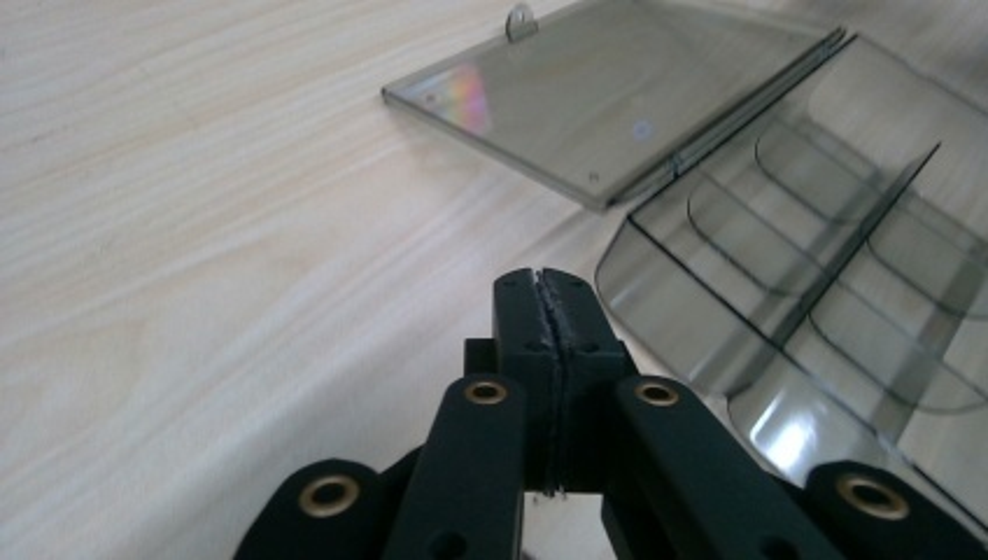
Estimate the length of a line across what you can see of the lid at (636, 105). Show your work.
Real span: about 15.5 cm
Opposite edges: (394, 105), (767, 105)
Span in pixels = 767 - 394 = 373 px
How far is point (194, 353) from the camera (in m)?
0.158
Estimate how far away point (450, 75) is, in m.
0.243
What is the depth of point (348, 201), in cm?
19.7
